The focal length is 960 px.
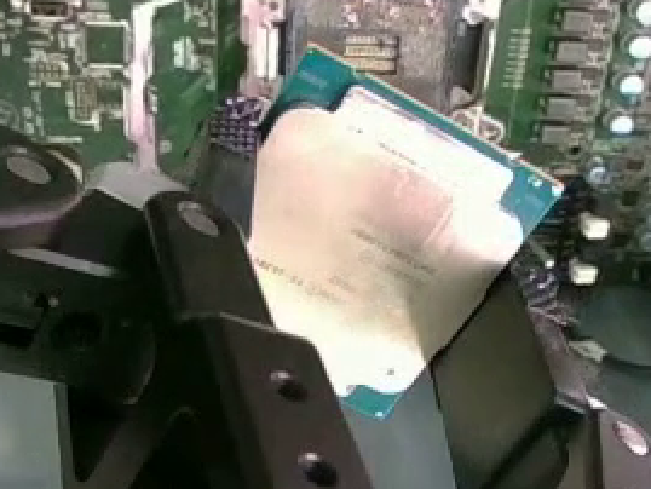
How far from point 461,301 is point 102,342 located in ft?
0.211

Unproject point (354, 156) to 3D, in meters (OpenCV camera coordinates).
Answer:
(0.004, -0.012, 0.139)

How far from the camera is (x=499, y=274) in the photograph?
5.94 inches

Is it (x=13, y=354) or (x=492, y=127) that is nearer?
(x=13, y=354)

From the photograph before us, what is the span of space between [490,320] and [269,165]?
42 mm

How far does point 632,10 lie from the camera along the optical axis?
332mm

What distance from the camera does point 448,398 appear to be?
150 mm

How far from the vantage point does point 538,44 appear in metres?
0.341

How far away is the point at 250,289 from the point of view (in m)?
0.103

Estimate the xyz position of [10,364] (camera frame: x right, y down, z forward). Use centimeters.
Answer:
(-3.4, 1.3, 10.1)

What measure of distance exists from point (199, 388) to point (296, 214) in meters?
0.060

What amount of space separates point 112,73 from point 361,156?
224mm

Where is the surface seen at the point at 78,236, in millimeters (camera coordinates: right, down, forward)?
(-28, -1, 109)

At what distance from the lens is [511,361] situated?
13.8 cm

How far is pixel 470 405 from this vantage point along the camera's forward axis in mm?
143

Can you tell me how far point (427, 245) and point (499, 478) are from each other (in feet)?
0.118

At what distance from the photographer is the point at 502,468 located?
0.130 m

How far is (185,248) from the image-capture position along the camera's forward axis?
105 mm

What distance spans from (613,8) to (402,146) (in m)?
0.226
